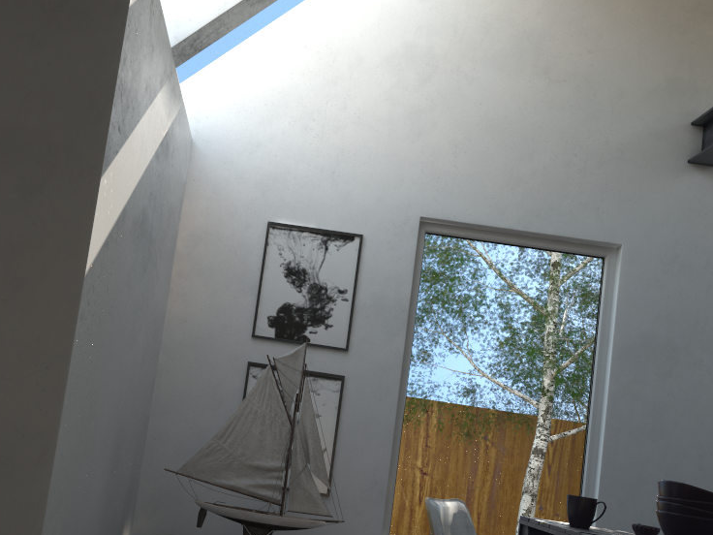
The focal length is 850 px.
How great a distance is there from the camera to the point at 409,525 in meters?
4.09

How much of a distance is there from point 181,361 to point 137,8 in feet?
6.30

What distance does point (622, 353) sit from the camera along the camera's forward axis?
4277mm

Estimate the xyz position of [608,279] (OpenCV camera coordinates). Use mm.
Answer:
(1221, 70, 4403)

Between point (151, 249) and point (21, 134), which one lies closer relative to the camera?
point (21, 134)

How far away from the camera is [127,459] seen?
135 inches

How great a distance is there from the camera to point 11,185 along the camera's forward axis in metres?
2.31

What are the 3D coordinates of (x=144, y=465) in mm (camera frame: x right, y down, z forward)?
(-1017, 947, 3908)

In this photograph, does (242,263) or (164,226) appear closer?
(164,226)

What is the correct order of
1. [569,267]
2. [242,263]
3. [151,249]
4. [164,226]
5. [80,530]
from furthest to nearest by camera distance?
[569,267] > [242,263] > [164,226] > [151,249] > [80,530]

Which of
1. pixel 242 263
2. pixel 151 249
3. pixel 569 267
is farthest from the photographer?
pixel 569 267

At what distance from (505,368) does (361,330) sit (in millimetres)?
735

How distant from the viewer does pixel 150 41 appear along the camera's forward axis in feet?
9.35

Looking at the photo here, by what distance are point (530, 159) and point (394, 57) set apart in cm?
84

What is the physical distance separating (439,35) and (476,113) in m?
0.44

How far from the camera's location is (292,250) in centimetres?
419

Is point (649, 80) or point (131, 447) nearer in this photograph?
point (131, 447)

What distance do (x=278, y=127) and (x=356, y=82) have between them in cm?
45

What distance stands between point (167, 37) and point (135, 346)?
1185 millimetres

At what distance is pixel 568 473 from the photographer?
13.9ft

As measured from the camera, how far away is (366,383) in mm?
4110

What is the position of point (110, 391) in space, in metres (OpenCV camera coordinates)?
(-0.87, 0.43, 2.88)

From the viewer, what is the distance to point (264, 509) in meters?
3.93
